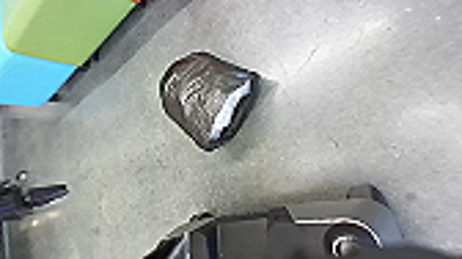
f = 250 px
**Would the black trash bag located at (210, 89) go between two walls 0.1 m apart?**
No.

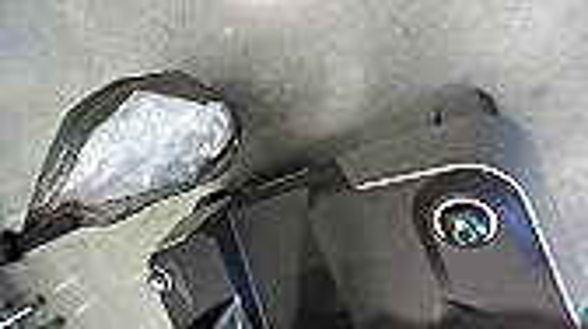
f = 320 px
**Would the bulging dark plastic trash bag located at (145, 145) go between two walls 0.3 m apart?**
Yes.

